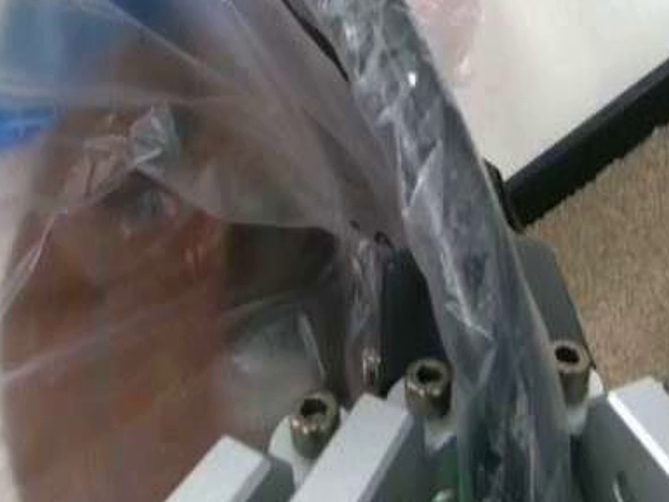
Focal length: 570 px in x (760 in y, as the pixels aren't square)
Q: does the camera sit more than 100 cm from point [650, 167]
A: no
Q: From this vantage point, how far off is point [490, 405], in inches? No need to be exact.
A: Estimated at 3 in.
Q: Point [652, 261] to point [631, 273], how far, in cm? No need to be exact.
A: Somewhere around 2 cm.
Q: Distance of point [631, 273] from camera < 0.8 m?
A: yes
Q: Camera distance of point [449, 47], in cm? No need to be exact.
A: About 33 cm.
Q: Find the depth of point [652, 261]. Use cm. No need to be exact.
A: Roughly 43 cm from the viewpoint.
